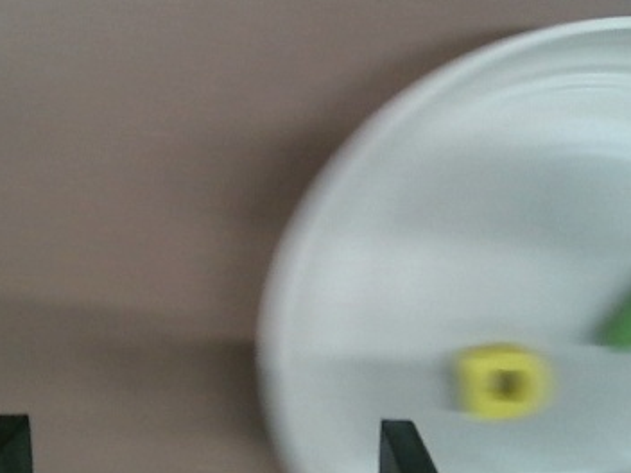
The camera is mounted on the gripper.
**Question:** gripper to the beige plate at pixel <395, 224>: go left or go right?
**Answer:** right

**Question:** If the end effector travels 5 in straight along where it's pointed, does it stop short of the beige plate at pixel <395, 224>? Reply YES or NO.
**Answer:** NO

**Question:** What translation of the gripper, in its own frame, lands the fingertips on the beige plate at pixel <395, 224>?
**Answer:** right 2.2 in; up 1.7 in; forward 2.3 in

